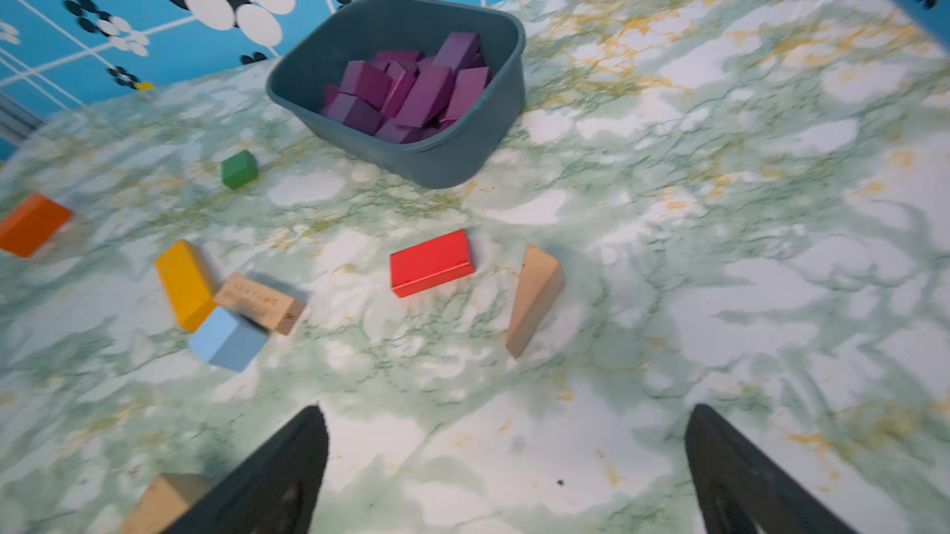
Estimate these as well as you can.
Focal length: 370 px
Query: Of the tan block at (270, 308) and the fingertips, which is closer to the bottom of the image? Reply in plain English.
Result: The fingertips are nearer the bottom of the image than the tan block at (270, 308).
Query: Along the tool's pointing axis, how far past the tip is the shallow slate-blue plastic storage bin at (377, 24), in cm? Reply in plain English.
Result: The forward offset of the shallow slate-blue plastic storage bin at (377, 24) from the gripper's fingertips along the gripper's axis is 40.1 cm.
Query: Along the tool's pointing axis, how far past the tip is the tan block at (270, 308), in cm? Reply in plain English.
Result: The forward offset of the tan block at (270, 308) from the gripper's fingertips along the gripper's axis is 15.9 cm.
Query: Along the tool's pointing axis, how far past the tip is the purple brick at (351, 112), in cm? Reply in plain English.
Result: The forward offset of the purple brick at (351, 112) from the gripper's fingertips along the gripper's axis is 25.1 cm.
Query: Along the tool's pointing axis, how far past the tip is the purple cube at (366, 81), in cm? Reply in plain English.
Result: The forward offset of the purple cube at (366, 81) from the gripper's fingertips along the gripper's axis is 27.5 cm.
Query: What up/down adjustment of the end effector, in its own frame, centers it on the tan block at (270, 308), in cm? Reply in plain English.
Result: For the arm to point straight at the tan block at (270, 308), its up/down shift in gripper coordinates is 9.8 cm down.
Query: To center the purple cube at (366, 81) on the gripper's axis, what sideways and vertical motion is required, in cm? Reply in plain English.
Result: Aligning the claw with the purple cube at (366, 81) in the gripper's frame takes 11.6 cm to the left and 4.0 cm up.
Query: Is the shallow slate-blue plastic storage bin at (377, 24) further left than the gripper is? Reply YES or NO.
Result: YES.
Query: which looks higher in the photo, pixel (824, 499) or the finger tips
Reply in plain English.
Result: The finger tips are higher in the photo.
